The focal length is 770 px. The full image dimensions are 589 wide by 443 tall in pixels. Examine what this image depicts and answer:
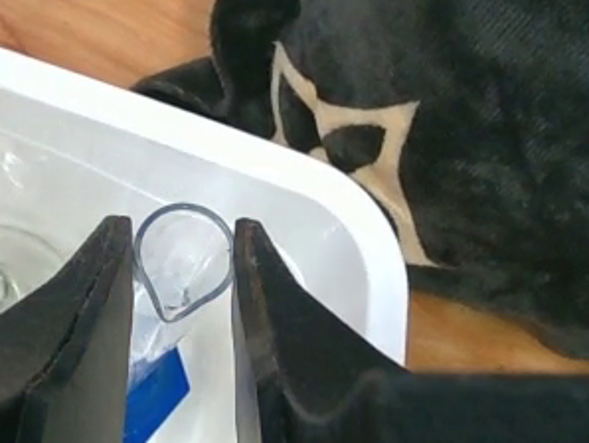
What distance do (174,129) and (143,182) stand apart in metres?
0.04

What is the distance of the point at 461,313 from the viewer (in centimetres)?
46.8

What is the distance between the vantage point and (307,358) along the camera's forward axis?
84 mm

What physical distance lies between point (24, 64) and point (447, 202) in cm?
19.4

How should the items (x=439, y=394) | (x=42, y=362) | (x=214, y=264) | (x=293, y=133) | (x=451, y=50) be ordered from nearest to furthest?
(x=439, y=394)
(x=42, y=362)
(x=214, y=264)
(x=451, y=50)
(x=293, y=133)

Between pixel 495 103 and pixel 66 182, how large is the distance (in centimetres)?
16.8

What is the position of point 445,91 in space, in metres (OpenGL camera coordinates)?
(0.060, 0.052, -0.309)

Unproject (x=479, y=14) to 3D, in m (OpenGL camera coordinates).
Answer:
(0.068, 0.076, -0.285)

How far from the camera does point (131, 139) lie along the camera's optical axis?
24.9cm

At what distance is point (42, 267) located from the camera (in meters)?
0.36

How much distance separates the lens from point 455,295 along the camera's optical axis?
1.364 feet

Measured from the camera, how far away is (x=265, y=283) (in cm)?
10.9

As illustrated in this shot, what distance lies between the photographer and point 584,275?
1.091 ft

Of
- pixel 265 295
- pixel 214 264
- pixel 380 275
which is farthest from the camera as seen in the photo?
pixel 380 275

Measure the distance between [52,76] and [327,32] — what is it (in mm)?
157

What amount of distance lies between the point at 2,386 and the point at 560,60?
25.0cm

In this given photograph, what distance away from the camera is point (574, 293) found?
0.34m

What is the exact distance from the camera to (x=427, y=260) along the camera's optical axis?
1.279 ft

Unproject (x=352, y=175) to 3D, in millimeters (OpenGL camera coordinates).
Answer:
(28, 24, -385)

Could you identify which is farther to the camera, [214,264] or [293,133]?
[293,133]

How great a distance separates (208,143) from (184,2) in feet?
0.80

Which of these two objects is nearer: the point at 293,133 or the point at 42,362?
the point at 42,362
